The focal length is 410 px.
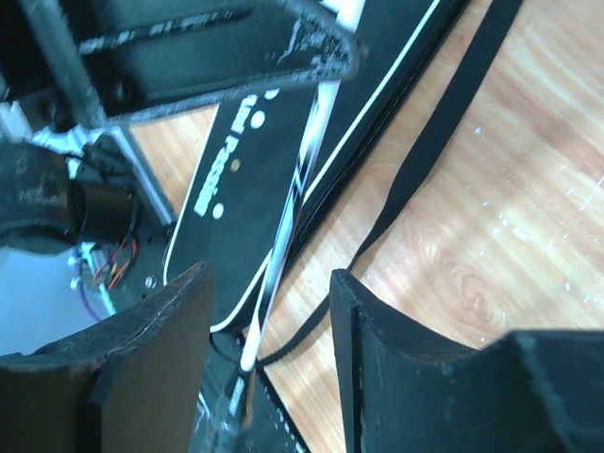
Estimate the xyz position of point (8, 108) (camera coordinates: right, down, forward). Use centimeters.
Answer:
(-7.9, -3.2, 10.5)

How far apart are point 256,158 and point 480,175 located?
16.1 centimetres

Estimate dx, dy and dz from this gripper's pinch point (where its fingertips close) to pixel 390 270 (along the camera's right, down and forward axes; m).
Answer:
(0.073, 0.013, 0.135)

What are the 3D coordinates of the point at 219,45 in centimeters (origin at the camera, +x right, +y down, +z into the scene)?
(-2.5, -5.4, 11.9)

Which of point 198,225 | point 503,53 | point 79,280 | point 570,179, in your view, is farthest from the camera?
point 79,280

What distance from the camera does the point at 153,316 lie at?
3.63 inches

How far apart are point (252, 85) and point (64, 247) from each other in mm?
292

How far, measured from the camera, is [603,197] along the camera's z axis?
0.750 feet

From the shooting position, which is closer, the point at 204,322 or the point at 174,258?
the point at 204,322

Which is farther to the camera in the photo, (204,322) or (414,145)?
(414,145)

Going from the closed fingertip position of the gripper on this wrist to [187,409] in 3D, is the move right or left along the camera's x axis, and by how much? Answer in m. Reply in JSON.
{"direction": "left", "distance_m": 0.020}

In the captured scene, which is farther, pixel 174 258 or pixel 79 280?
pixel 79 280

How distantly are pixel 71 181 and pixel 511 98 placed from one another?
34.8cm

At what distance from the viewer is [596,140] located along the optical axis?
232 mm

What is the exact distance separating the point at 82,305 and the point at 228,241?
0.223m

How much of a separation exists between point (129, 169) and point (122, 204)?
0.166 feet

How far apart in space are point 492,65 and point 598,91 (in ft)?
0.198

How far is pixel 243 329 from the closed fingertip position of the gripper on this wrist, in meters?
0.207

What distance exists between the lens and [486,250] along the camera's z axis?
25.6 cm

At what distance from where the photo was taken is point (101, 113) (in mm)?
116

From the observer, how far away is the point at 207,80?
12.4cm

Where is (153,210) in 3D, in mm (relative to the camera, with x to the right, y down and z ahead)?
(-149, -16, 400)

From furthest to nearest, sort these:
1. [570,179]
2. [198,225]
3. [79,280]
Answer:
[79,280] → [198,225] → [570,179]

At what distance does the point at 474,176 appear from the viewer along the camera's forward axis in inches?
10.31

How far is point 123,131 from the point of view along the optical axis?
43.5 centimetres

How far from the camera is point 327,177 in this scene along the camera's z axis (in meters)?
0.286

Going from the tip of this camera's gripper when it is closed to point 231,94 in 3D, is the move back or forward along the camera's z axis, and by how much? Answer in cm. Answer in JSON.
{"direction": "back", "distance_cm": 2.3}
